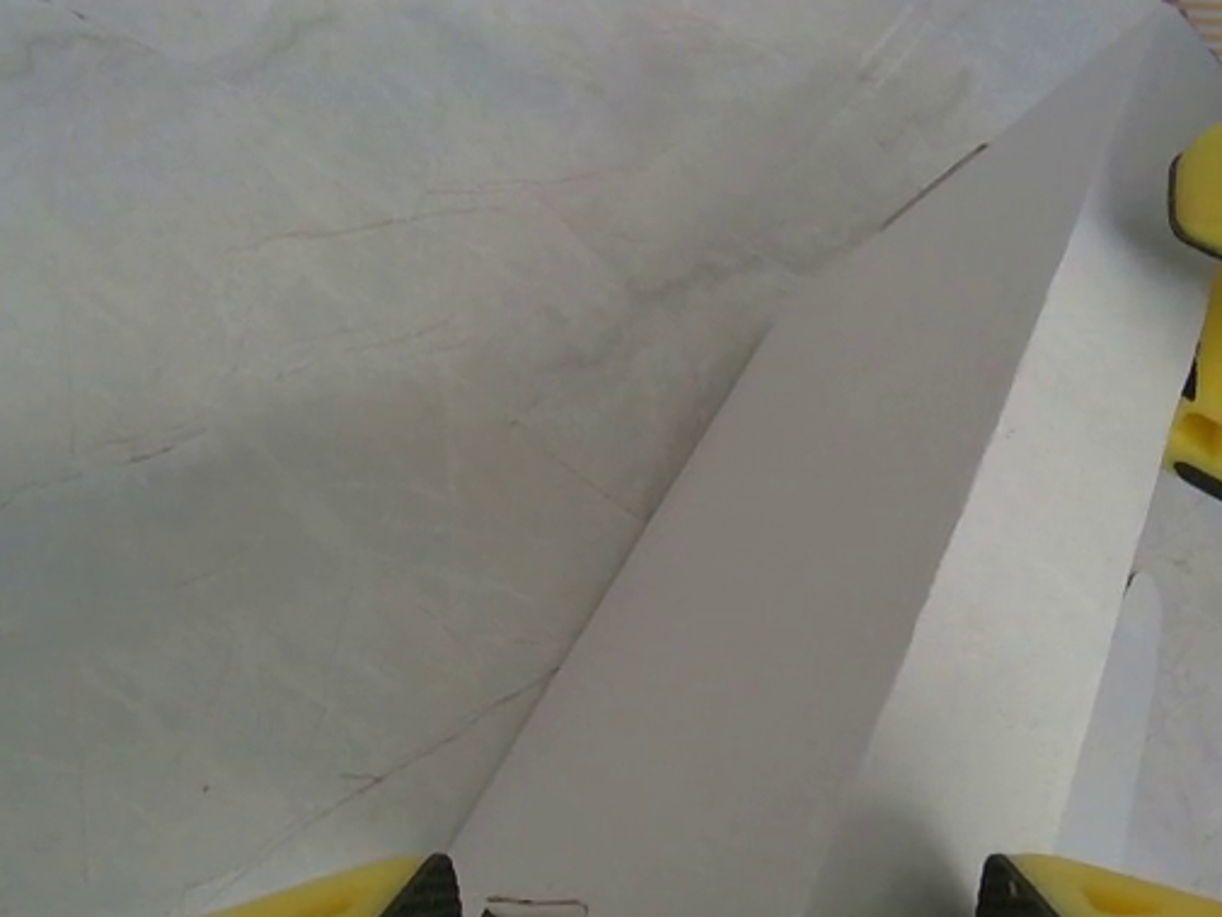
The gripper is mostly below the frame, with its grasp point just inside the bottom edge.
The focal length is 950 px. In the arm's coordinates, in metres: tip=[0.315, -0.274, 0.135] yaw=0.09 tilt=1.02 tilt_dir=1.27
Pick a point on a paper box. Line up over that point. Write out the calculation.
Paper box: pixel (821, 702)
Going straight down, the gripper lands at: (683, 914)
Offset right in the image ≈ 0.016 m
Offset up in the image ≈ 0.024 m
Image right, in the arm's axes = (cos(yaw), sin(yaw)) = (cos(0.09), sin(0.09)) = (0.996, 0.090)
Image up, in the arm's axes = (-sin(yaw), cos(yaw)) = (-0.090, 0.996)
Move = offset right × image right + offset up × image up = 0.016 × (0.996, 0.090) + 0.024 × (-0.090, 0.996) = (0.014, 0.025) m
Target = tip + move = (0.315, -0.274) + (0.014, 0.025) = (0.329, -0.249) m
Distance to move = √(0.014² + 0.025²) = 0.029 m
Lined up before moving (within 0.02 m)? 0.029 ≥ 0.02, so no
